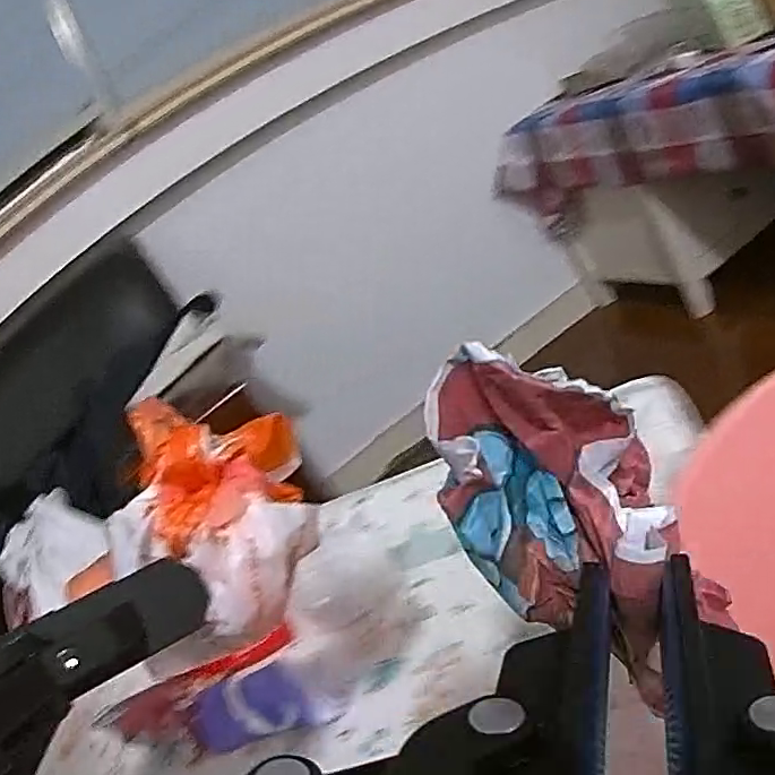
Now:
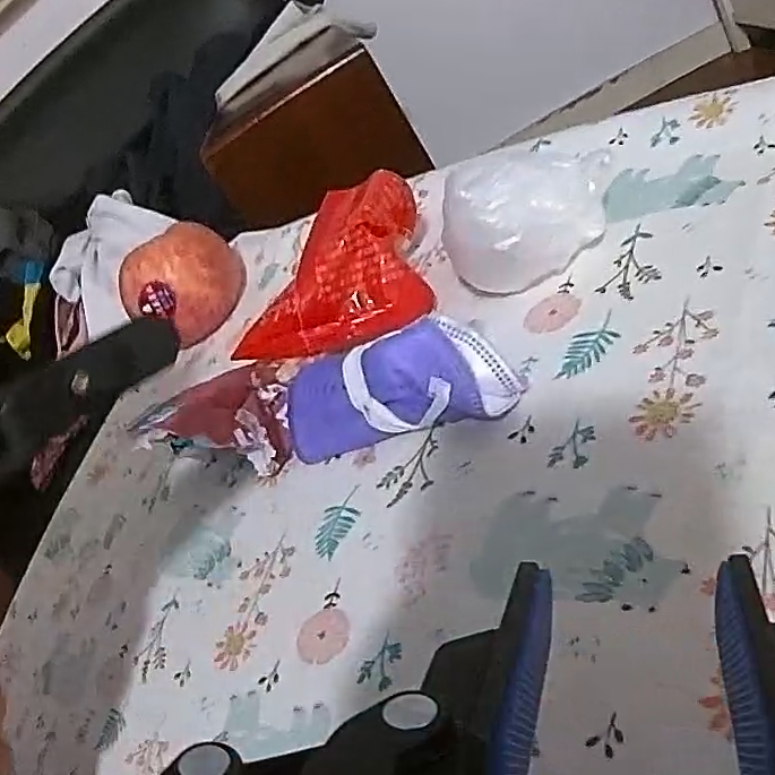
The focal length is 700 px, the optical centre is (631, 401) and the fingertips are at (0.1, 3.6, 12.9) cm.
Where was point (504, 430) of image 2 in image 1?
[334, 731]
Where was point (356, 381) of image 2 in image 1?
[239, 699]
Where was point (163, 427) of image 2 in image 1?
[114, 725]
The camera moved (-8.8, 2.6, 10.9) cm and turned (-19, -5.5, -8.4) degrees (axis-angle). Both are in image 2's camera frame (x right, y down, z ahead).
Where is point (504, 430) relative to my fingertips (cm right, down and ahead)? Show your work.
Match in image 1: (334, 731)
Lens distortion: too large to triangulate
Estimated depth ≈ 24.0 cm
Right of the camera = (x - centre x) × depth / focal length = (504 - 631) × 24.0 / 700 = -4.4 cm
Down from the camera = (y - centre y) × depth / focal length = (430 - 401) × 24.0 / 700 = 1.0 cm
Offset = (right, down, depth) - fingertips = (-4.4, 1.0, 24.0) - (0.1, 3.6, 12.9) = (-4.5, -2.6, 11.1) cm
Would closing now pinch that exact spot? no
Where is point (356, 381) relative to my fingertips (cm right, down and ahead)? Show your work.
Match in image 1: (239, 699)
Lens distortion: too large to triangulate
Estimated depth ≈ 23.6 cm
Right of the camera ≈ -9.8 cm
Down from the camera ≈ -0.7 cm
Offset = (right, down, depth) - fingertips = (-9.8, -0.7, 23.6) - (0.1, 3.6, 12.9) = (-9.9, -4.3, 10.7) cm
Would closing now pinch that exact spot? no
